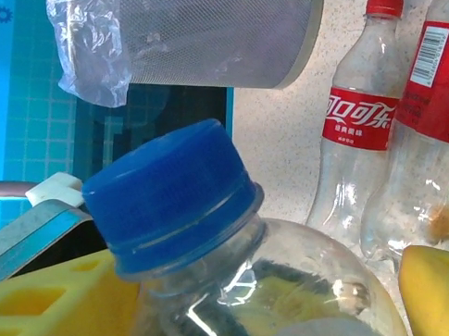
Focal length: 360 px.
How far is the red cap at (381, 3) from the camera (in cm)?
28.8
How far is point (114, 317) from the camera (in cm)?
7.8
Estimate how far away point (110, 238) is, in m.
0.067
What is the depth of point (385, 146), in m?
0.305
